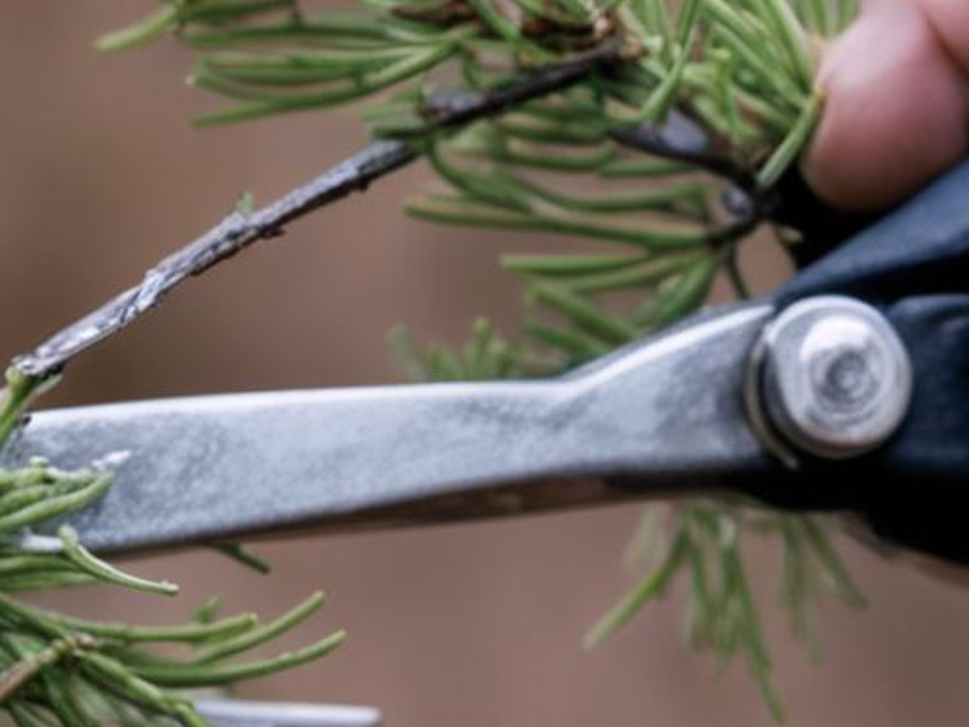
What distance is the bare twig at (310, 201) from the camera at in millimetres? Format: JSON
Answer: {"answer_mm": 177}
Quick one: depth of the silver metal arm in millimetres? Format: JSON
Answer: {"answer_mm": 180}
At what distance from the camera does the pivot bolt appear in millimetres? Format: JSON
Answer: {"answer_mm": 195}
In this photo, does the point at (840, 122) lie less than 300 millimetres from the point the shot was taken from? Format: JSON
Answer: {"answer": true}
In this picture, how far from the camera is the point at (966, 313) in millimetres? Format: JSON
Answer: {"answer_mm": 204}
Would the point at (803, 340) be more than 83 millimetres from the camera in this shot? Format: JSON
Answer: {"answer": true}
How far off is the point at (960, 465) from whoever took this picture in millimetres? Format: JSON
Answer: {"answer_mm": 202}
